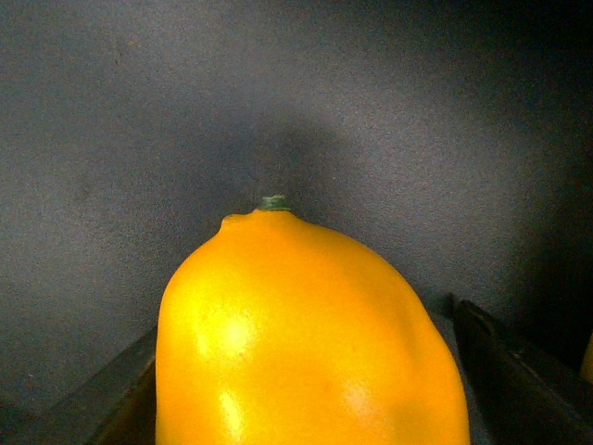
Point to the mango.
[309, 372]
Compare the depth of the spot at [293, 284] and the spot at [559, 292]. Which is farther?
spot at [559, 292]
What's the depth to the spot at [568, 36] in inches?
3.7
